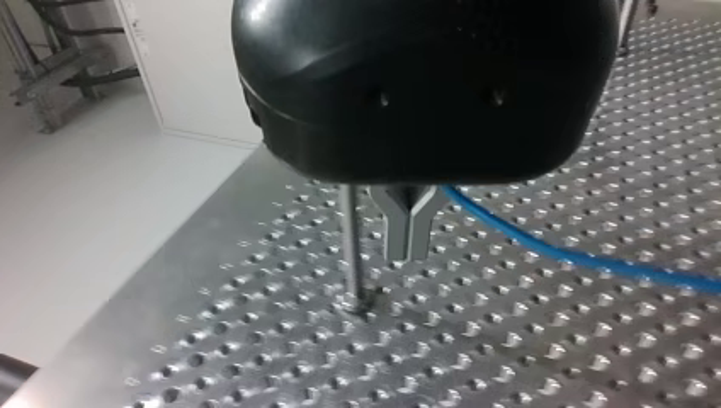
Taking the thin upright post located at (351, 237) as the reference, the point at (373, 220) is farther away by 8.4 cm.
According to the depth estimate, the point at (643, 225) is 31.2 cm from the camera.
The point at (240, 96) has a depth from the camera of 157.4 cm.
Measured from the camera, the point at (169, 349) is 26.1 cm away.
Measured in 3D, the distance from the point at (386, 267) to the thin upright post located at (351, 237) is 5.9 cm.
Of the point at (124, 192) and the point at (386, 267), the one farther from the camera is the point at (124, 192).
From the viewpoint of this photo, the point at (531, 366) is 24.5 cm away.
